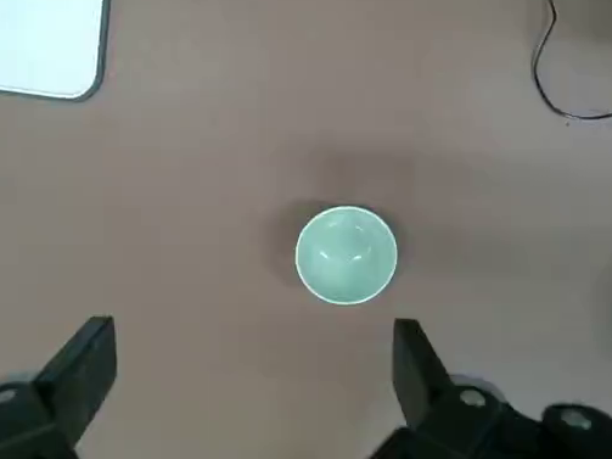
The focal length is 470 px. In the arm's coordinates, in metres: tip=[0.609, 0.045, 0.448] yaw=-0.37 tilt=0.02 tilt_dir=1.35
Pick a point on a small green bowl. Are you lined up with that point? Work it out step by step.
Small green bowl: at (346, 246)
Spot straight below the gripper: (282, 176)
Offset right in the image ≈ 0.079 m
Offset up in the image ≈ -0.087 m
Image right, in the arm's axes = (cos(yaw), sin(yaw)) = (cos(-0.37), sin(-0.37)) = (0.932, -0.362)
Image up, in the arm's axes = (-sin(yaw), cos(yaw)) = (0.362, 0.932)
Move = offset right × image right + offset up × image up = 0.079 × (0.932, -0.362) + (-0.087) × (0.362, 0.932) = (0.042, -0.110) m
New position = tip + move = (0.609, 0.045) + (0.042, -0.110) = (0.651, -0.065) m
Length of the move = √(0.042² + (-0.110)²) = 0.118 m
Lined up (within 0.02 m)? 0.118 ≥ 0.02, so no
